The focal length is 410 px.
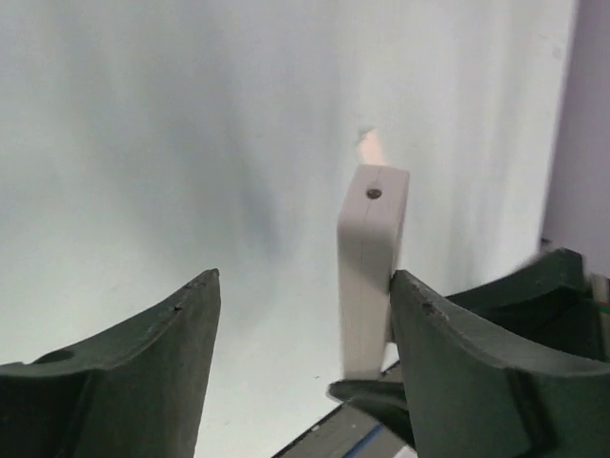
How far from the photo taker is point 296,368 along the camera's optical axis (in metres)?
0.305

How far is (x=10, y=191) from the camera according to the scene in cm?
15.9

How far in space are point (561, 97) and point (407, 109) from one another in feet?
1.421

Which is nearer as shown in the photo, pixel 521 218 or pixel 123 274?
pixel 123 274

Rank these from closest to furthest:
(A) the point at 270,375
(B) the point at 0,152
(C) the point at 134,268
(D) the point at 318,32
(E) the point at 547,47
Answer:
1. (B) the point at 0,152
2. (C) the point at 134,268
3. (D) the point at 318,32
4. (A) the point at 270,375
5. (E) the point at 547,47

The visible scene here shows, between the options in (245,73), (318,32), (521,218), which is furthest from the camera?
(521,218)

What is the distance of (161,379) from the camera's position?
9.0 cm

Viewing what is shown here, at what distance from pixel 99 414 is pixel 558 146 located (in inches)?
31.39

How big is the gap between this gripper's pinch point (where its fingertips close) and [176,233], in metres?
0.094

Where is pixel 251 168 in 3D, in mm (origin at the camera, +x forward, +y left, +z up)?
(238, 31, 35)

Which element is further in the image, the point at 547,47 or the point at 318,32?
the point at 547,47

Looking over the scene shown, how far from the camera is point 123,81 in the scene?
7.08 inches

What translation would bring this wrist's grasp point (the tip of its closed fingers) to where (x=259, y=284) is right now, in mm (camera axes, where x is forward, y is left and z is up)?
(112, 29, -16)

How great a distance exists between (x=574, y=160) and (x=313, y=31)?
2.028ft

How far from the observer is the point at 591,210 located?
2.218 feet

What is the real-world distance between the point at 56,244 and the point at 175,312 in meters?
0.103

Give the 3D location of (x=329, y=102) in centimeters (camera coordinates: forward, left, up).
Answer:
(27.2, -1.6, 8.4)

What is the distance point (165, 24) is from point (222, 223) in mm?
103

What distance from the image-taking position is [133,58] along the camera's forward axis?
0.595ft

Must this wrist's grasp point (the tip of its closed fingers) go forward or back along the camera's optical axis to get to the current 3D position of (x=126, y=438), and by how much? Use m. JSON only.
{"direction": "back", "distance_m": 0.076}

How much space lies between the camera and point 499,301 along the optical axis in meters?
0.181

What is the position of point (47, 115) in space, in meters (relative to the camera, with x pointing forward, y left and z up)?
(0.163, 0.102, 0.045)

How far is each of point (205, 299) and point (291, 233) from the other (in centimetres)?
14.8

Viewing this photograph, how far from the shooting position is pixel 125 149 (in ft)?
0.612

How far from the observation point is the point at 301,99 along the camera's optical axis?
25.4 cm

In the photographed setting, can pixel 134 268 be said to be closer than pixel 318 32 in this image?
Yes

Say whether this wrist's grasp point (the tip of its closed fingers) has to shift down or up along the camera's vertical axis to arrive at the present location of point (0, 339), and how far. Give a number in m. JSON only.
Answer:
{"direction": "down", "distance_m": 0.026}
